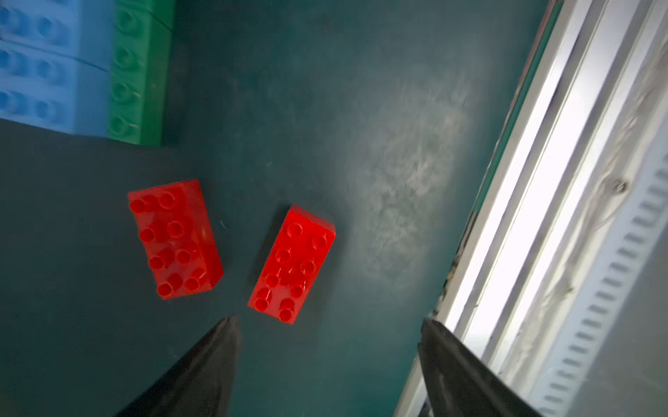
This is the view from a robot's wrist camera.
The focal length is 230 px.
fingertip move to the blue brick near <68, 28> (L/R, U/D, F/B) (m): 0.109 left, 0.105 up, 0.055 forward
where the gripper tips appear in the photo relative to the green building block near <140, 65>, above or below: below
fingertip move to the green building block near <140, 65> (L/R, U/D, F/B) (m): 0.096 left, 0.093 up, 0.071 forward
